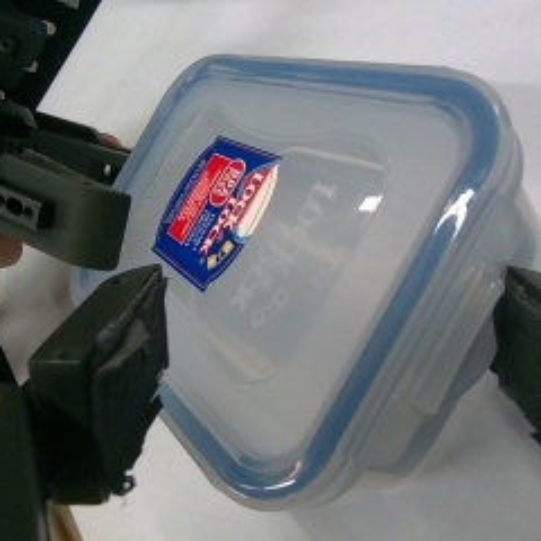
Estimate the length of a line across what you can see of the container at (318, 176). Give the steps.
True size ≈ 9.4 cm
Edges: (316, 63), (340, 495)
Size in pixels = √((340 − 316)² + (495 − 63)²) = 433 px
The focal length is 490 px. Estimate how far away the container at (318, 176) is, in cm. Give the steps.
Depth = focal length × true size / size in pixels = 490 × 9.4 / 433 = 10.6 cm
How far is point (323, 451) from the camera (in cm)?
8.3
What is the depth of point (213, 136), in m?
0.136
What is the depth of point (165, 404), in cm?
11.2
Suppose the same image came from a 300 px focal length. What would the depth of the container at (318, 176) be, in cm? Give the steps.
Depth = focal length × true size / size in pixels = 300 × 9.4 / 433 = 6.5 cm
